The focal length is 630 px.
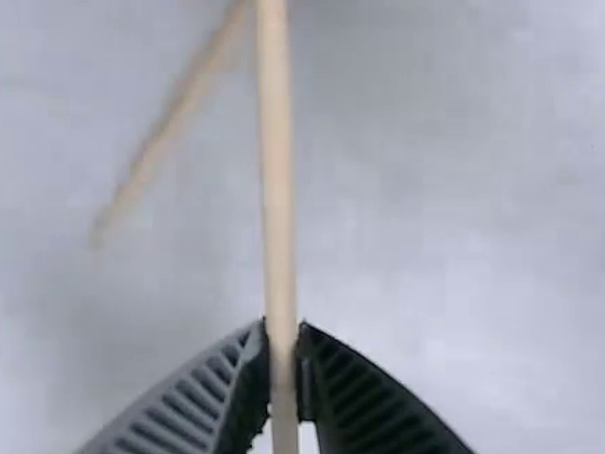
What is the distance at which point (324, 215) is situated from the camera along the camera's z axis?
182mm

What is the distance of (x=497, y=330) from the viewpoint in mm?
195

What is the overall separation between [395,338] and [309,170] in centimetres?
6.2

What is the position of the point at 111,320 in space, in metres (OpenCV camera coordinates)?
(-0.062, 0.030, 0.204)

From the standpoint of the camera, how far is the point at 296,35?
0.161 meters

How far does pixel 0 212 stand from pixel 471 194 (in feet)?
0.455

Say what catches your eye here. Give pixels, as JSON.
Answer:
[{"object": "single wooden chopstick", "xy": [273, 146]}]

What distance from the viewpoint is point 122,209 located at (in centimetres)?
18.5

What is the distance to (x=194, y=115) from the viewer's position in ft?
0.562

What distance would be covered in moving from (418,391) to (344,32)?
4.56 inches

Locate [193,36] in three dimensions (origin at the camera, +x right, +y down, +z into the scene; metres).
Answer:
(-0.028, -0.049, 0.162)

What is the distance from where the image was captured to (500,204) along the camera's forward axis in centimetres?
17.8

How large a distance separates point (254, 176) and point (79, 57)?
0.056m

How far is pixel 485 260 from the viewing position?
0.608ft

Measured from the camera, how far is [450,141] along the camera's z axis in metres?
0.171
